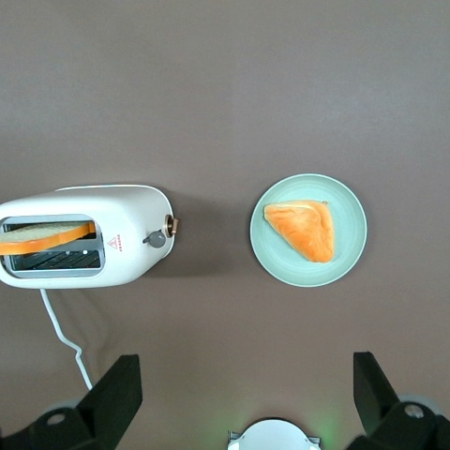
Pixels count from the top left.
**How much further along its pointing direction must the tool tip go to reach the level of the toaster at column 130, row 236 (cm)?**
33.2 cm.

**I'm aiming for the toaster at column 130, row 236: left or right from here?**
Left.

